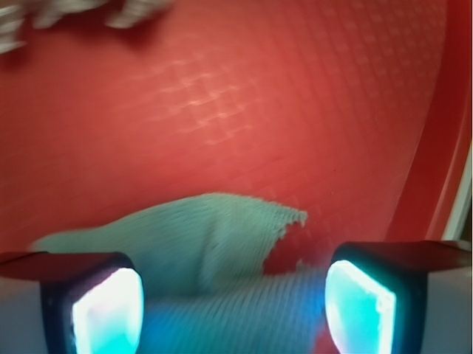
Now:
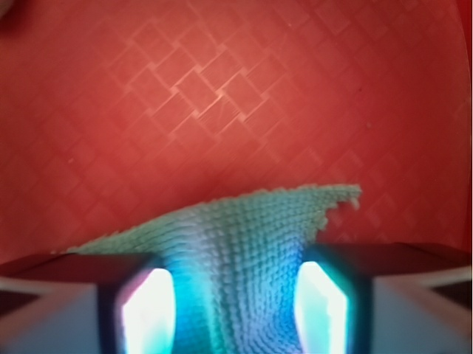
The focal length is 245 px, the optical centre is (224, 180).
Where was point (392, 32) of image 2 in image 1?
[362, 140]
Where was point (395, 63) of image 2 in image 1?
[357, 159]
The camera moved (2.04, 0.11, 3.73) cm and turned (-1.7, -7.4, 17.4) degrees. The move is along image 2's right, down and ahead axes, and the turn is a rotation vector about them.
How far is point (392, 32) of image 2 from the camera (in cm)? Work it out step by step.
Same point in image 1: (362, 140)
Lens distortion: too large to triangulate
Estimated depth: about 6.6 cm
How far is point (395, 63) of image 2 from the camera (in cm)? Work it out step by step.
Same point in image 1: (357, 159)
Lens distortion: too large to triangulate
Estimated depth: about 6.7 cm
